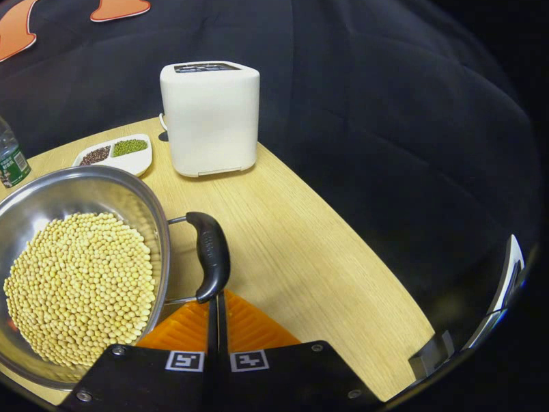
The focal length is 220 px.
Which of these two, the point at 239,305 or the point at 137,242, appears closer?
the point at 239,305

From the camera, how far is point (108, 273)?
5.88 inches

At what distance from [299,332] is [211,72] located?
29.7 cm

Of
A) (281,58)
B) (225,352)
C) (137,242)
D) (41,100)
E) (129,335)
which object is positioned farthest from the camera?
(281,58)

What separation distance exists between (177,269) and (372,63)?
66.1cm

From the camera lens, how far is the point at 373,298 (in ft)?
0.598

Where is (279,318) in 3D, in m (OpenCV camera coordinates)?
(0.011, 0.105, 0.161)

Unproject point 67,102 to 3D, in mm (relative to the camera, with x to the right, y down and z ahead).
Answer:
(-509, -312, 307)

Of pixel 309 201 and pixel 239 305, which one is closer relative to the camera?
pixel 239 305

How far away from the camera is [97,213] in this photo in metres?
0.191

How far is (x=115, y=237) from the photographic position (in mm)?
178

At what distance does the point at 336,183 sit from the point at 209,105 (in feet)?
1.813

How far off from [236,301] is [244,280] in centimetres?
6.3

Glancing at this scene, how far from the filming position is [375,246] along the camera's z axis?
660mm

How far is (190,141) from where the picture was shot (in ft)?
0.756

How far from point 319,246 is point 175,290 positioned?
0.149 metres

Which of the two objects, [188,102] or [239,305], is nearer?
[239,305]

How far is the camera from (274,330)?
9.5cm

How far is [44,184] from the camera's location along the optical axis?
147mm

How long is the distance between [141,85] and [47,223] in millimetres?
484

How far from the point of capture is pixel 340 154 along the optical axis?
0.634 metres

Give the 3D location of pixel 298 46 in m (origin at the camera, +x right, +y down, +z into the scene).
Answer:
(0.128, -0.574, 0.531)

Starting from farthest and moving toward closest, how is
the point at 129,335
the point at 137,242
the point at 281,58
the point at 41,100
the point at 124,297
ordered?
the point at 281,58 → the point at 41,100 → the point at 137,242 → the point at 124,297 → the point at 129,335
